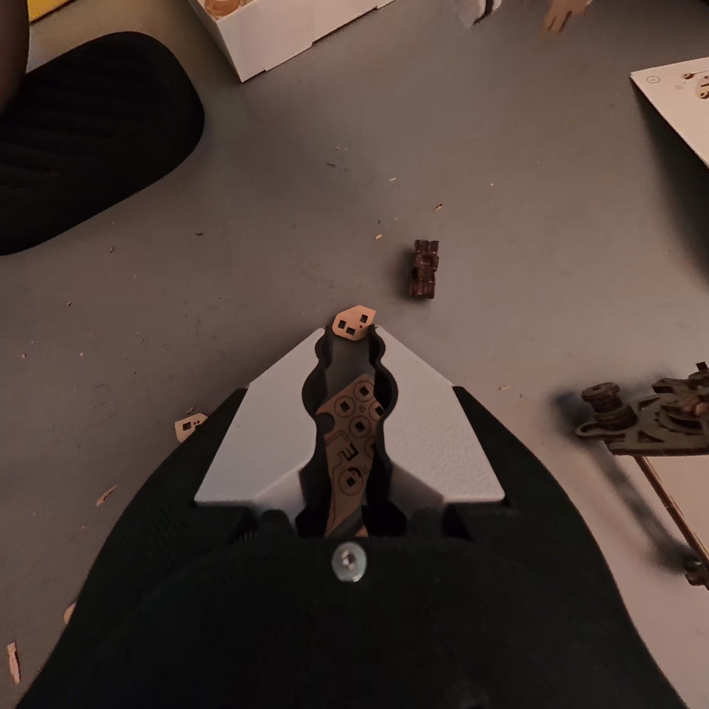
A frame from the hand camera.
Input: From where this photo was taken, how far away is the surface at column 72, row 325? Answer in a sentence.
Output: The scene depth at the surface at column 72, row 325 is 7.1 inches.
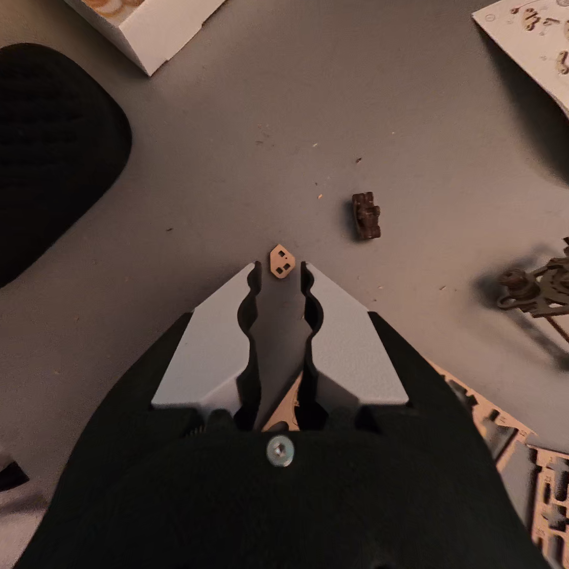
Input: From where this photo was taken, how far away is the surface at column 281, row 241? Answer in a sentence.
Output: The scene depth at the surface at column 281, row 241 is 6.6 inches.
